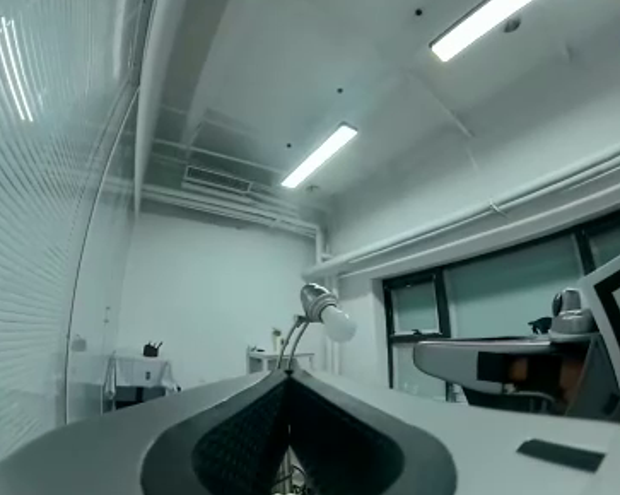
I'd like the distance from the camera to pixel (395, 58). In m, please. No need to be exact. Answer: 2.1 m.
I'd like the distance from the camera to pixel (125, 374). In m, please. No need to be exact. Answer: 2.1 m.
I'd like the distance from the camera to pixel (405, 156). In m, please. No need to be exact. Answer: 3.5 m.
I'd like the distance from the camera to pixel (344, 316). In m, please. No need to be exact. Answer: 0.4 m.
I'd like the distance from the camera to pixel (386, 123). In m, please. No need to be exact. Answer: 2.9 m.
